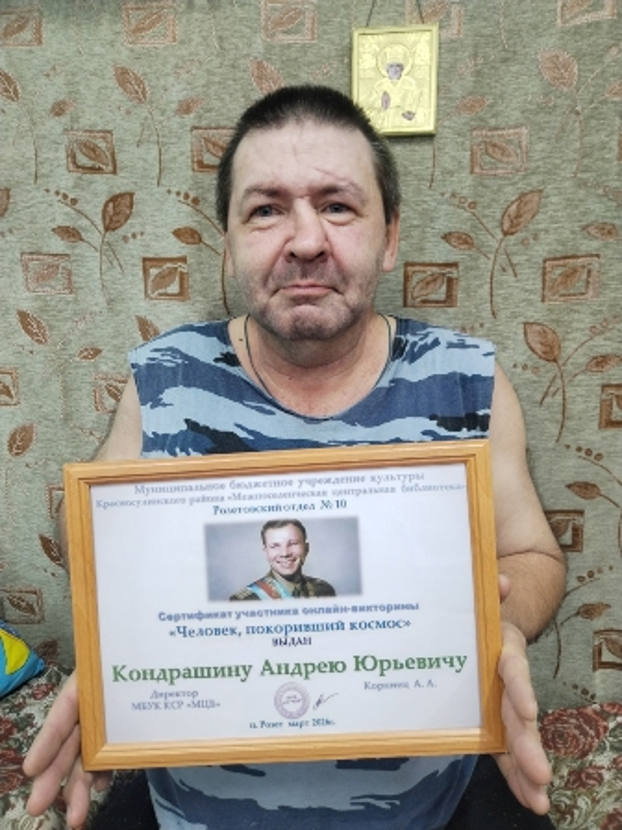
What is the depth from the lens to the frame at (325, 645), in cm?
48.0
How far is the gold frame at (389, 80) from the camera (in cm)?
78.5
